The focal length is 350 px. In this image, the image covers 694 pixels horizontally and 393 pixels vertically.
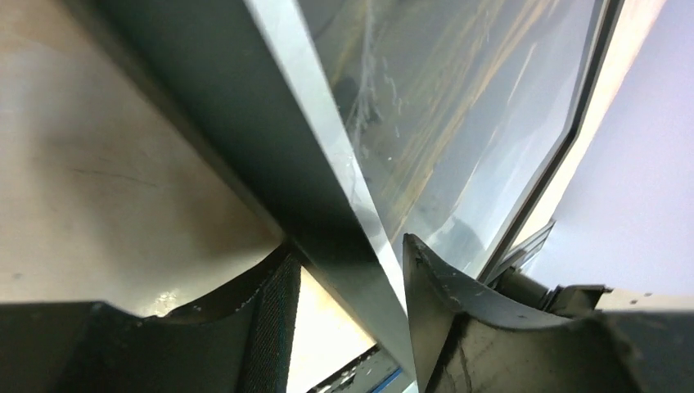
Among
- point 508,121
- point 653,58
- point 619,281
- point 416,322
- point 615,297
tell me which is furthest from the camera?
point 619,281

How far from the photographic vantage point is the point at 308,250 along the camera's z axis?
0.14m

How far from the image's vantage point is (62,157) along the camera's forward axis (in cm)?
7.8

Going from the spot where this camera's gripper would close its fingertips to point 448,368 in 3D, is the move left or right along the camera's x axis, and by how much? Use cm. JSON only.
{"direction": "right", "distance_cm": 2.1}

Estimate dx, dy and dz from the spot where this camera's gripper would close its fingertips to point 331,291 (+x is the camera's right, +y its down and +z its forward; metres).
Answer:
(-0.010, 0.026, 0.021)

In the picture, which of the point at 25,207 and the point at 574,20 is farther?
the point at 574,20

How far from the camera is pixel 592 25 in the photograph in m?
0.32

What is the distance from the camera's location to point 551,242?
771 mm

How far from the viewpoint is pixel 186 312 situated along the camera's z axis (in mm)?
71

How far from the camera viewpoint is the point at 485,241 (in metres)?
0.39

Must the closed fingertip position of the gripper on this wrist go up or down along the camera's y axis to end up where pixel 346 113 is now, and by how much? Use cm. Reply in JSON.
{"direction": "up", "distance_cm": 4.8}

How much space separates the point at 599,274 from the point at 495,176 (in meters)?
0.59

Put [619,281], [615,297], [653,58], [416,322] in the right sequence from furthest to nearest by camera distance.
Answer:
[619,281]
[653,58]
[615,297]
[416,322]

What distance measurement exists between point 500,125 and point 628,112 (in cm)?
57.5

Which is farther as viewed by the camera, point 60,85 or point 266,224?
point 266,224

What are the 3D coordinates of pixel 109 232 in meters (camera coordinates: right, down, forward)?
(-0.064, 0.010, 0.092)

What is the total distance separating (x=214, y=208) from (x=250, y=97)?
0.136ft

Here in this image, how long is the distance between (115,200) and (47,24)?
0.04 m

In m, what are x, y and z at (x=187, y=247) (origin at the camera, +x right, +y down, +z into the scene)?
(-0.053, 0.016, 0.112)

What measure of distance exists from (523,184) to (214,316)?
400mm

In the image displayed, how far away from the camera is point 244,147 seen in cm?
9.5

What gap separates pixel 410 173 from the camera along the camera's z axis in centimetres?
18.3

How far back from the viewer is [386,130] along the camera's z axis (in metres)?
0.15

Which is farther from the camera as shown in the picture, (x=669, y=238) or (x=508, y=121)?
(x=669, y=238)

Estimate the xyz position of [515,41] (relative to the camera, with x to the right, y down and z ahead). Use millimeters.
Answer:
(99, -94, 213)

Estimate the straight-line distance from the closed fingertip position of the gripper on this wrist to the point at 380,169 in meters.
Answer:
0.04

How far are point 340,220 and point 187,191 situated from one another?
0.06m
